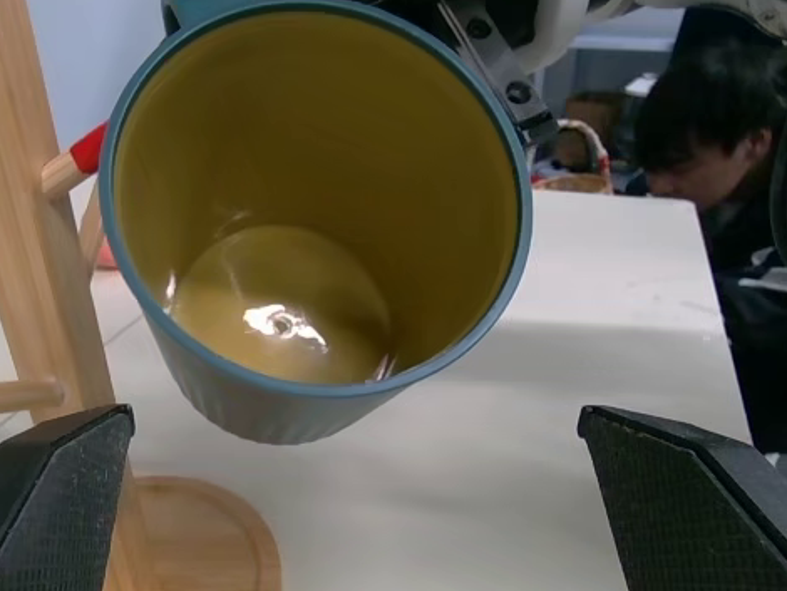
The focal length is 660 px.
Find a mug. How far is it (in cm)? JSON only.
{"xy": [315, 213], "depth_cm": 18.4}
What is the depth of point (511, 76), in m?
0.17
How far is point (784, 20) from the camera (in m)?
0.23
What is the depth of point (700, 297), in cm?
51.4
